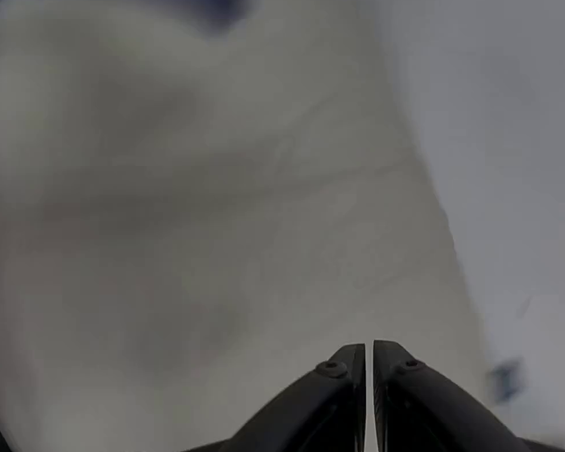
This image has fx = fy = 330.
Please report the distance between the lens and the surface at [488, 41]. Use millimeters. Reply in plain English.
Answer: It's roughly 891 millimetres from the lens.
What's nearer the camera in this picture, the surface at [435, 237] or the surface at [337, 213]? Reply in plain English.
Answer: Should be the surface at [337, 213].
The surface at [541, 31] further away than the surface at [116, 85]? Answer yes or no.
Answer: yes
Of the surface at [328, 54] and the surface at [187, 269], which one is farther from the camera? Reply in plain English.
Answer: Probably the surface at [328, 54].
